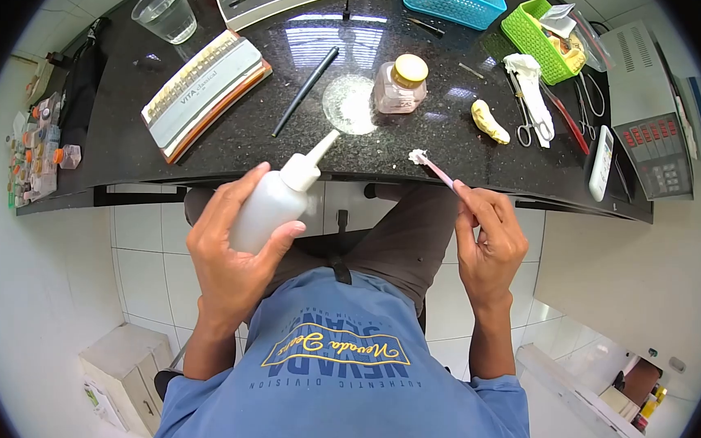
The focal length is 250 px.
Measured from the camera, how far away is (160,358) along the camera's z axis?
84.3 centimetres

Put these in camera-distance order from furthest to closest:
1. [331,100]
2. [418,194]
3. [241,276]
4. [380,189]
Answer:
1. [380,189]
2. [418,194]
3. [331,100]
4. [241,276]

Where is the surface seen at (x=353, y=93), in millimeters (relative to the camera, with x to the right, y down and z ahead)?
(3, -136, 246)

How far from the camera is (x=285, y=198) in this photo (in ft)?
0.631

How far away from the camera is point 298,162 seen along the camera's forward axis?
7.46 inches

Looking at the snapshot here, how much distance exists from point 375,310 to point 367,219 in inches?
27.17

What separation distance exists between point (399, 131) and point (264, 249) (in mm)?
181

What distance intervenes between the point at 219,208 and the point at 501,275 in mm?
263

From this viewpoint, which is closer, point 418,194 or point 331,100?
point 331,100

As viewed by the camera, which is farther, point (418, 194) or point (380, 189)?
point (380, 189)

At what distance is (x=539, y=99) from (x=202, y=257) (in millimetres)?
448

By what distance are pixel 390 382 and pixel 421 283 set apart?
1.093 ft

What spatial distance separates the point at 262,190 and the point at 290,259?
0.445 meters

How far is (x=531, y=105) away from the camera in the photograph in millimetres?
259

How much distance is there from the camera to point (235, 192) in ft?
0.598

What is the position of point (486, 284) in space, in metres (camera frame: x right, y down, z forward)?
(0.139, 0.065, 0.222)

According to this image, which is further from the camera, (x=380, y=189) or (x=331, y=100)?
(x=380, y=189)

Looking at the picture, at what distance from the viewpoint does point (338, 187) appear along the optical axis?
0.987m

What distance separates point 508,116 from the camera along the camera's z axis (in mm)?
262

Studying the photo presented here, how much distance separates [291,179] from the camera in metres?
0.190

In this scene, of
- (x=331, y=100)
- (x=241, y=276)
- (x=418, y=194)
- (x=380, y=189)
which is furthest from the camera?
(x=380, y=189)

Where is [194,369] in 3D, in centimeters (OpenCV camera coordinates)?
(-21.6, 20.1, 24.7)

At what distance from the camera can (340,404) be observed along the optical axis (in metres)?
0.167
